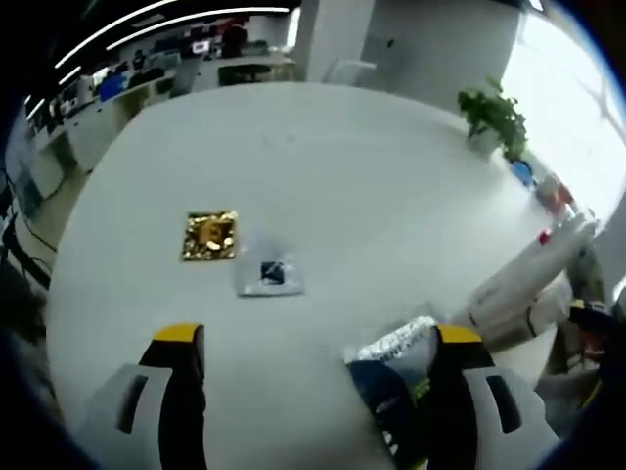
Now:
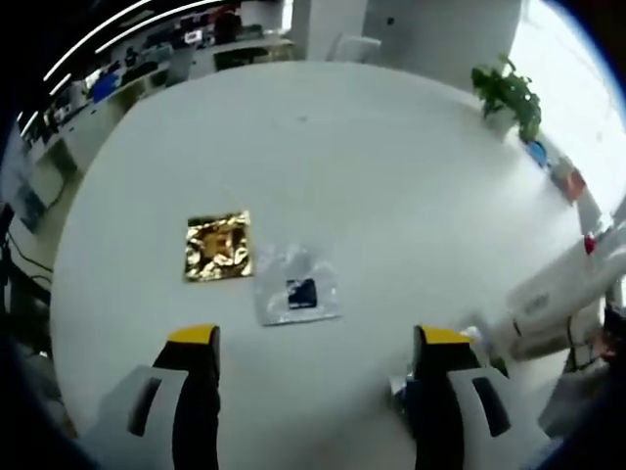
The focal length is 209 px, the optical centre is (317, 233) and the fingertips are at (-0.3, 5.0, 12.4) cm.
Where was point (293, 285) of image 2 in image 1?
[268, 267]
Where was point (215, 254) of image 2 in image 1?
[208, 240]
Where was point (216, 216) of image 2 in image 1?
[211, 212]
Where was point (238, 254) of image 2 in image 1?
[225, 241]
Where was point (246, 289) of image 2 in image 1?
[230, 268]
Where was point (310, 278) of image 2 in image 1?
[280, 262]
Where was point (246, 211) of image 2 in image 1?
[234, 210]
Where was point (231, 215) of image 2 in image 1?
[223, 213]
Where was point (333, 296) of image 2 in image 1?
[297, 276]
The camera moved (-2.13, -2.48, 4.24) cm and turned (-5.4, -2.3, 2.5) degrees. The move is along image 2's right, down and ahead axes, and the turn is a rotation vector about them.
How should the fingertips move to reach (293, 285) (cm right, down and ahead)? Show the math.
Match in image 1: (268, 267)
Lens distortion: small
Corrected for the turn = (268, 267) rotated by (5.4, 2.3, -2.5) degrees = (278, 249)
Shift in y = 249 - 285 = -36 px
Pixels from centre = 249 - 233 = 16 px
Depth = (focal length * move down - pixels from centre * move ahead) / shift = (209 * (-2.48) - 16 * 4.24) / (-36) = (-518.32 - 67.84) / (-36) = -586.16 / (-36) = 16.3 cm
Right of the camera = (x - centre x) * depth / focal length = (293 - 317) * 16.3 / 209 = -1.9 cm
Down from the camera = (y - centre y) * depth / focal length = (285 - 233) * 16.3 / 209 = 4.1 cm
From the fingertips = (right, down, depth) - fingertips = (-1.9, 4.1, 16.3) - (-0.3, 5.0, 12.4) = (-1.6, -0.9, 3.9) cm
Between the fingers? no
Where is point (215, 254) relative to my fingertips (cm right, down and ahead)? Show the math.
Match in image 1: (208, 240)
Lens distortion: small
Corrected for the turn = (208, 240) rotated by (5.4, 2.3, -2.5) degrees = (218, 225)
Shift in y = 225 - 254 = -29 px
Pixels from centre = 225 - 233 = -8 px
Depth = (focal length * move down - pixels from centre * move ahead) / shift = (209 * (-2.48) - (-8) * 4.24) / (-29) = (-518.32 - (-33.92)) / (-29) = -484.4 / (-29) = 16.7 cm
Right of the camera ~ -9.0 cm
Down from the camera ~ 1.8 cm
From the fingertips = (right, down, depth) - fingertips = (-9.0, 1.8, 16.7) - (-0.3, 5.0, 12.4) = (-8.7, -3.2, 4.3) cm
Between the fingers? no
